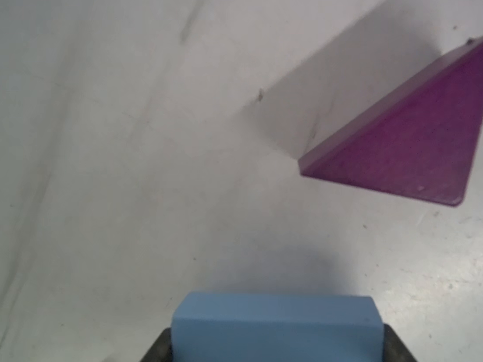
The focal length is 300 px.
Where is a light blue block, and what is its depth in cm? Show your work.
Position in the image: (268, 354)
Edges: (172, 351), (381, 358)
Size in the image = √((381 − 172)² + (358 − 351)²) = 209 px
Actual size ≈ 5.5 cm
Distance = focal length × actual size / size in the image = 300 × 5.5 / 209 = 7.9 cm
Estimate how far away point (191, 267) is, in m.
0.105
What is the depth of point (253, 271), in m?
0.105
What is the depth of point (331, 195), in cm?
10.0
